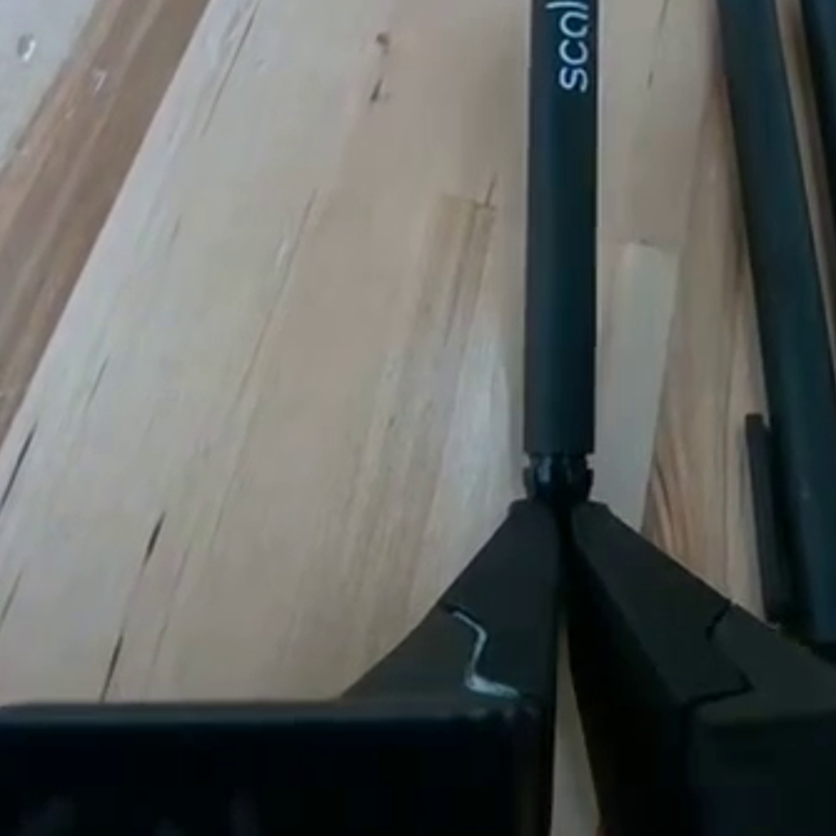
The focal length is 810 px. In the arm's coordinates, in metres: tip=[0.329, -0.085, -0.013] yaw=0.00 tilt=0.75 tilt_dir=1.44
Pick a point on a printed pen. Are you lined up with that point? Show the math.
Printed pen: at (557, 223)
Spot straight below the gripper: (576, 544)
Gap right in the picture ≈ -0.004 m
Gap up in the picture ≈ 0.043 m
Picture right, in the arm's axes = (cos(yaw), sin(yaw)) = (cos(0.00), sin(0.00)) = (1.000, 0.000)
Picture up, in the arm's axes = (-sin(yaw), cos(yaw)) = (0.000, 1.000)
Move = gap right · picture right + gap up · picture up = -0.004 · (1.000, 0.000) + 0.043 · (0.000, 1.000) = (-0.004, 0.043) m
New position = tip + move = (0.329, -0.085) + (-0.004, 0.043) = (0.325, -0.042) m
Distance to move = √((-0.004)² + 0.043²) = 0.043 m
Lined up (within 0.02 m)? 0.043 ≥ 0.02, so no
